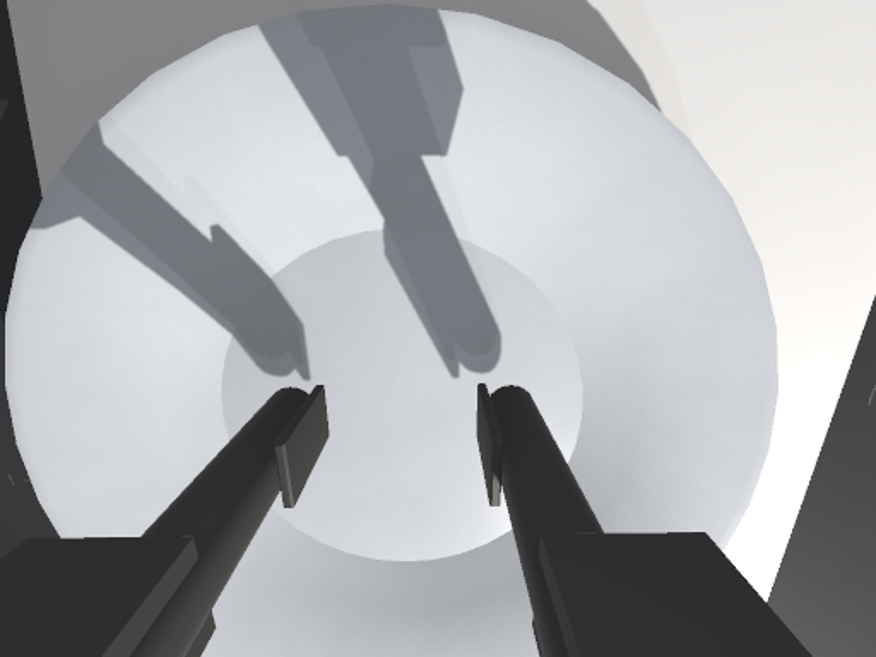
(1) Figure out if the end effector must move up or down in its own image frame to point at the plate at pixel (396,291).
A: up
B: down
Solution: A
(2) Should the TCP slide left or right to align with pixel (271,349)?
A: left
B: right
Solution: A
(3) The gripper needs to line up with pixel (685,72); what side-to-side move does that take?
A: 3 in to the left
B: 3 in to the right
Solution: B
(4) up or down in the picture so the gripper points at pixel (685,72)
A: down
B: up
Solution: B
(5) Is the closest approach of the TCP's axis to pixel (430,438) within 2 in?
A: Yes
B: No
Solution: A
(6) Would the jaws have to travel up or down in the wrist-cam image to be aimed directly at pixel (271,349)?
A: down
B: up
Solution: B
